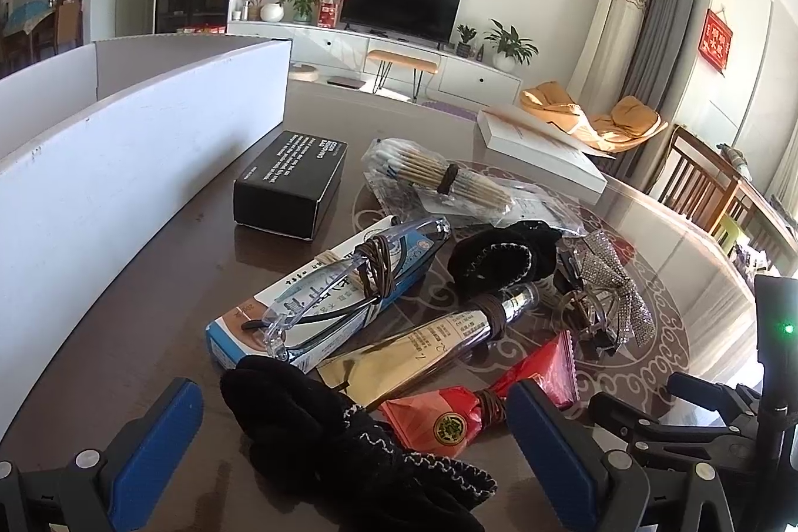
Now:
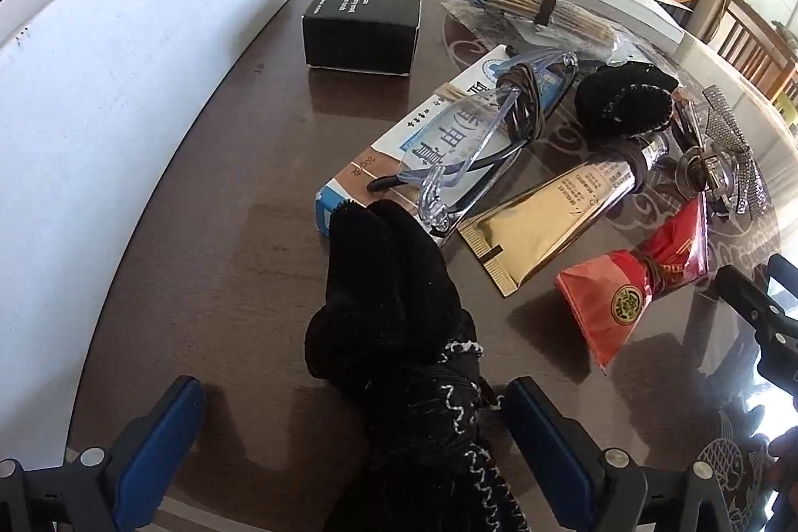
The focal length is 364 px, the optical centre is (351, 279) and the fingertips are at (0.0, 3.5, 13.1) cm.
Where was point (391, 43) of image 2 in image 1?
[297, 212]
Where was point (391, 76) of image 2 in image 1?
[296, 239]
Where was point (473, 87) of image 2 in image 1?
[350, 254]
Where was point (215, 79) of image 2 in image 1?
[163, 218]
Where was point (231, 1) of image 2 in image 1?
[188, 154]
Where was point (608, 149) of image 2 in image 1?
[469, 303]
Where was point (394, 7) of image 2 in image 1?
[308, 180]
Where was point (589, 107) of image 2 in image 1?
[454, 268]
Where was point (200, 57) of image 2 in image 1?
[155, 198]
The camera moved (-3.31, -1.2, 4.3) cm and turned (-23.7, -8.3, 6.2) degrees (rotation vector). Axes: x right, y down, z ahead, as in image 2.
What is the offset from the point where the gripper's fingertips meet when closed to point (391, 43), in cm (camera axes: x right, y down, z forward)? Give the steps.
Same point in image 1: (297, 212)
Lens distortion: too large to triangulate
Depth by eye: about 15.6 cm
Right of the camera: about 2.0 cm
Down from the camera: about -12.0 cm
Offset = (right, down, depth) - fingertips = (2.0, -12.0, 15.6) - (0.0, 3.5, 13.1) = (2.0, -15.5, 2.5) cm
Between the fingers? no
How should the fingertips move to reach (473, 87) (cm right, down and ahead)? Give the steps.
Same point in image 1: (350, 254)
Lens distortion: too large to triangulate
Depth by eye: about 13.8 cm
Right of the camera: about 5.4 cm
Down from the camera: about -8.5 cm
Offset = (right, down, depth) - fingertips = (5.4, -8.5, 13.8) - (0.0, 3.5, 13.1) = (5.4, -12.0, 0.7) cm
Between the fingers? no
